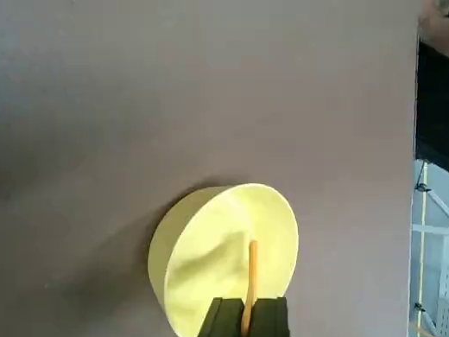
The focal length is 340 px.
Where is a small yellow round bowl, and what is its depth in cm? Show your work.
Location: (200, 242)
Opposite edges: (152, 284), (294, 217)
Apparent span = √((294 − 152)² + (284 − 217)²) = 157 px
True span ≈ 11.2 cm
Distance from the camera = focal length × true span / apparent span = 340 × 11.2 / 157 = 24.3 cm
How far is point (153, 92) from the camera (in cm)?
20.4
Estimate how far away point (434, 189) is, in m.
2.494
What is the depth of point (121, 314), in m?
0.223
